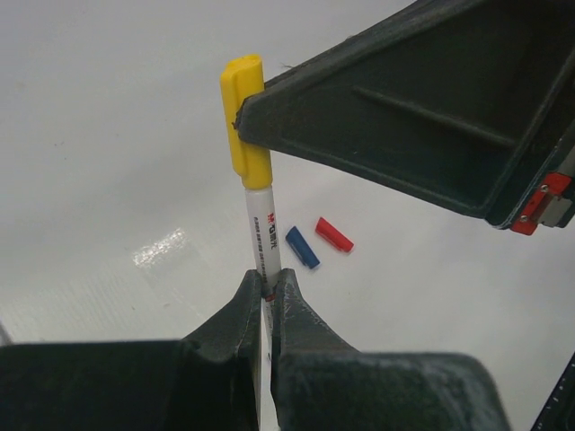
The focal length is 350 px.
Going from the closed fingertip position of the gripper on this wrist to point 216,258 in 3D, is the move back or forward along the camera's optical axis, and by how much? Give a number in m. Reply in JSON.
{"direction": "forward", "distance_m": 0.152}

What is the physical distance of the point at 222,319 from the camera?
0.303 feet

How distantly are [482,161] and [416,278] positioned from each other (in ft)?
0.859

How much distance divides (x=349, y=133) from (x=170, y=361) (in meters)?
0.086

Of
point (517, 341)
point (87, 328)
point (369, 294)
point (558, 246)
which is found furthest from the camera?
point (558, 246)

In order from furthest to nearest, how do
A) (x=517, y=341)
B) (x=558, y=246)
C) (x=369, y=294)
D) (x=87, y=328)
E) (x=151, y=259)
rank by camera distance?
(x=558, y=246) → (x=517, y=341) → (x=369, y=294) → (x=151, y=259) → (x=87, y=328)

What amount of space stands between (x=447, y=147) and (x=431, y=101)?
0.051ft

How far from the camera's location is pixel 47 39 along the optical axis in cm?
33.9

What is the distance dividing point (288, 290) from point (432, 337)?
0.875 feet

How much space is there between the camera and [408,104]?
3.89 inches

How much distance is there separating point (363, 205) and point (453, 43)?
276mm

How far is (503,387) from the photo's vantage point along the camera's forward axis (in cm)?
32.8

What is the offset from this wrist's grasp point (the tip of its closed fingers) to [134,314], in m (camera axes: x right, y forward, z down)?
(-0.112, 0.116, 0.048)

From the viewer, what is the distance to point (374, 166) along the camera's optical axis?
10.8cm

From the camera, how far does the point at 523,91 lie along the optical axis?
0.319ft

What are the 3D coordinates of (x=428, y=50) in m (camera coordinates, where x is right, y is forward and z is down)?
(0.037, 0.094, -0.046)

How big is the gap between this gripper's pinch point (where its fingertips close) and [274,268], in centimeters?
1.6

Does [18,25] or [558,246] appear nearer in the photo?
[18,25]

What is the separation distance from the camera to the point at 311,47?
1.448 feet

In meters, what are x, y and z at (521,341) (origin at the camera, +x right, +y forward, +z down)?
(0.235, 0.354, 0.126)

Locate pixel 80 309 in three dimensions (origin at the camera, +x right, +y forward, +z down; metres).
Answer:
(-0.156, 0.256, 0.067)

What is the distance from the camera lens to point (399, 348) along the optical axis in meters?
0.314

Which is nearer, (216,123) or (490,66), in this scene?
(490,66)

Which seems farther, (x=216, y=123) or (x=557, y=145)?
(x=216, y=123)

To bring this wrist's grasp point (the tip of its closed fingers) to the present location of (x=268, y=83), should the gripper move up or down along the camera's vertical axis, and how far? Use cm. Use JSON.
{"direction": "up", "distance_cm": 6.5}

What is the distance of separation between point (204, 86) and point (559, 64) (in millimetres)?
338

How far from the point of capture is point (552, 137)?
3.66 inches
